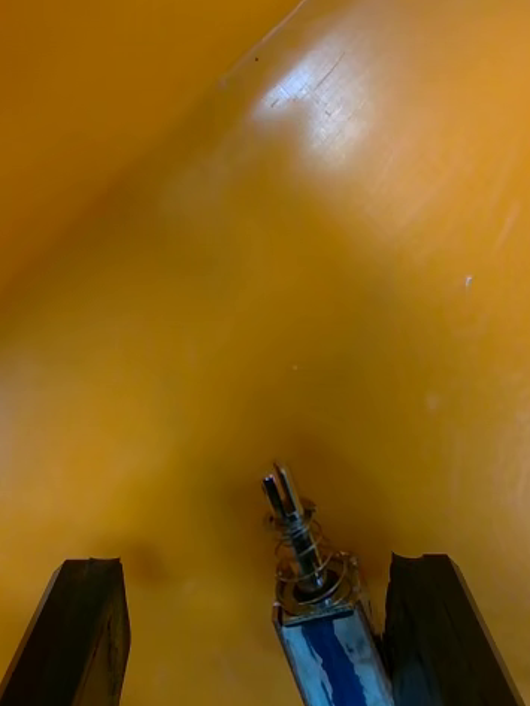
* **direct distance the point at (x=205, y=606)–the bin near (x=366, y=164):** 8.9 centimetres
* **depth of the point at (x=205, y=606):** 11.9 centimetres
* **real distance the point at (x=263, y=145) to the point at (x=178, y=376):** 4.3 centimetres
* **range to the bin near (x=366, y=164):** 9.6 centimetres
